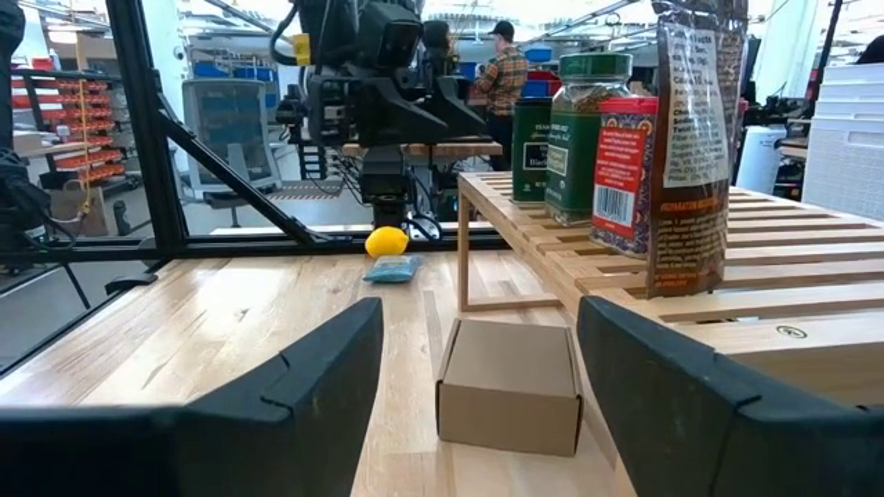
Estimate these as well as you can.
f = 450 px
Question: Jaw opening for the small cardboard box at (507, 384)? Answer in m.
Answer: 0.101 m

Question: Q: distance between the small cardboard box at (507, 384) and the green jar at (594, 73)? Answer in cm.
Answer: 21.6 cm

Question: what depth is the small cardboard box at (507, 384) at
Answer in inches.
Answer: 12.8 in

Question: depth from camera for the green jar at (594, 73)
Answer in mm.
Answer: 270 mm

